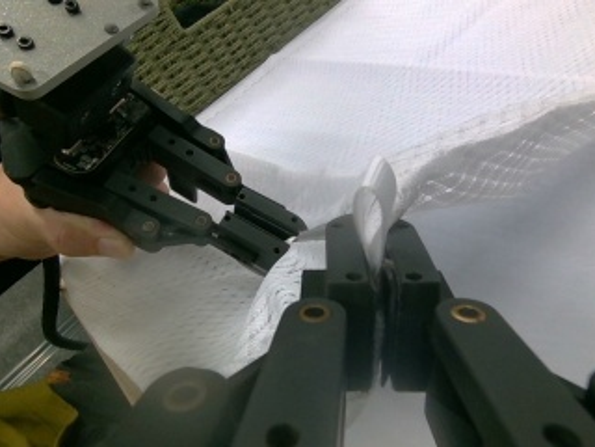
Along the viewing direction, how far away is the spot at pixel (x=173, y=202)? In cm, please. 18 centimetres
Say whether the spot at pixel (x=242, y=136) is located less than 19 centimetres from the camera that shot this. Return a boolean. false
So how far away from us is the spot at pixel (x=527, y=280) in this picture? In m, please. 0.17 metres
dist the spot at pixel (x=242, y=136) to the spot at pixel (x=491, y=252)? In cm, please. 24 centimetres
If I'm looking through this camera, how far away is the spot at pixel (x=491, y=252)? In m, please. 0.18 metres
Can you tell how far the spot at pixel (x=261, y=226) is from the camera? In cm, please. 20 centimetres
